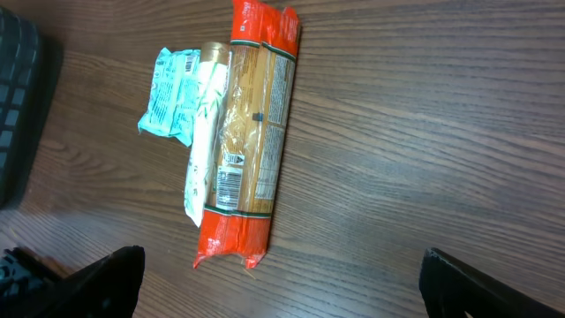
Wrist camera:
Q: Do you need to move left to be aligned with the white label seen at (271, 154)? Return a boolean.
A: True
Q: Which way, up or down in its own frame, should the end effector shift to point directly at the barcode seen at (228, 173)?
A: Down.
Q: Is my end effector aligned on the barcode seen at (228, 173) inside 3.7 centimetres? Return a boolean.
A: False
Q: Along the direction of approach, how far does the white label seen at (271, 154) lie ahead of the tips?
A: About 22.0 centimetres.
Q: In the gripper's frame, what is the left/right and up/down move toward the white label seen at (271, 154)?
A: Left 1.1 centimetres, then down 5.8 centimetres.
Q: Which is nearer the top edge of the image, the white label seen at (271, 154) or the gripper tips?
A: The white label seen at (271, 154).
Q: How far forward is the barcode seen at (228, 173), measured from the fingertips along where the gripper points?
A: About 19.5 centimetres.
